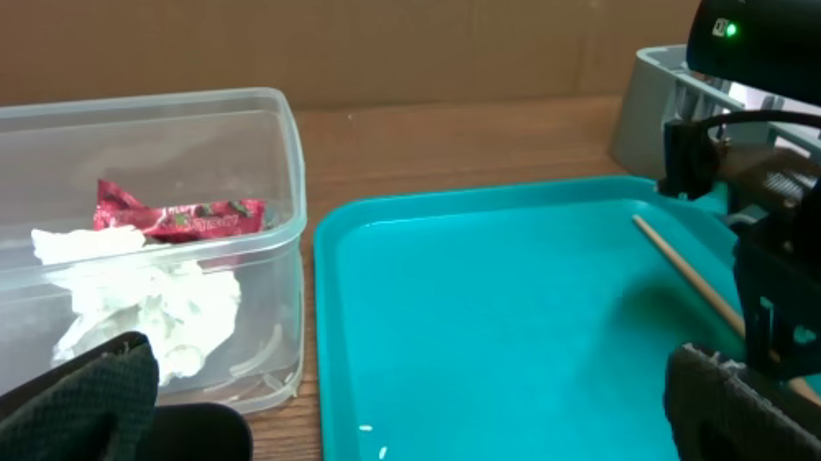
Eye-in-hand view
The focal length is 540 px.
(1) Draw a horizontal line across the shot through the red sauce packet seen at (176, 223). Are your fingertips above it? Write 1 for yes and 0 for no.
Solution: 0
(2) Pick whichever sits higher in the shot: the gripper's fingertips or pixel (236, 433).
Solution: the gripper's fingertips
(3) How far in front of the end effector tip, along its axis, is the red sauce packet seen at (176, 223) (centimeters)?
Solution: 22.1
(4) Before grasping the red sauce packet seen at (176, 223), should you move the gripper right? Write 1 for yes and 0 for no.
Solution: 0
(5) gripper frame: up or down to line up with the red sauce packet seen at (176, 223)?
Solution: down
